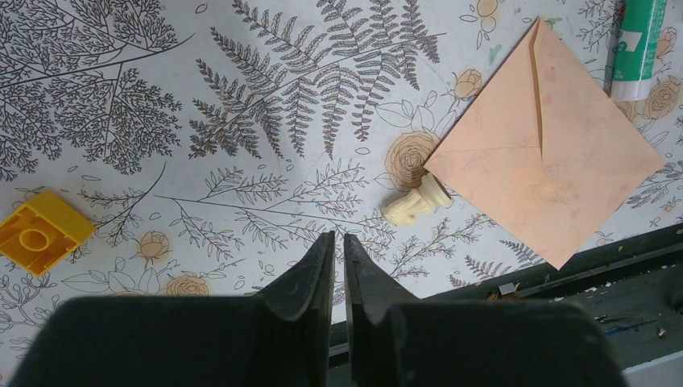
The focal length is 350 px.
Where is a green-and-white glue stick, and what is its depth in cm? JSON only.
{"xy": [646, 24], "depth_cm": 20.4}
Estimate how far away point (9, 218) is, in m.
0.17
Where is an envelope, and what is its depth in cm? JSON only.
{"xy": [544, 156], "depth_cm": 23.9}
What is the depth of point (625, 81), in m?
0.22
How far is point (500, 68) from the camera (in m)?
0.21
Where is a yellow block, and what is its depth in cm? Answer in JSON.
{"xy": [46, 229], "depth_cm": 18.0}
